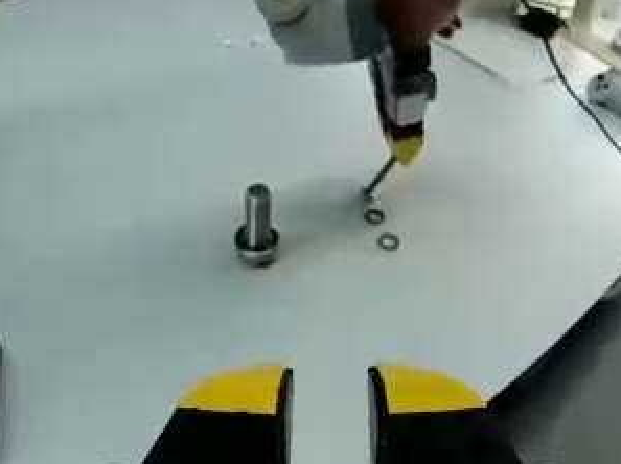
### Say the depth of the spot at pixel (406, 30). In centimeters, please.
25.6 centimeters

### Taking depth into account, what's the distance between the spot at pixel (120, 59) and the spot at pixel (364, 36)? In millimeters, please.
481 millimeters

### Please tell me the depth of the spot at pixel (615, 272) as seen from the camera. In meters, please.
0.375 meters

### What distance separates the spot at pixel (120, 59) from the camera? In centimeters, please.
58.5 centimeters

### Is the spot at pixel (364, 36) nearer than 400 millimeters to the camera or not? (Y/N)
Y

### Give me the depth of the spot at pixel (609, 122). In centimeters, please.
60.9 centimeters

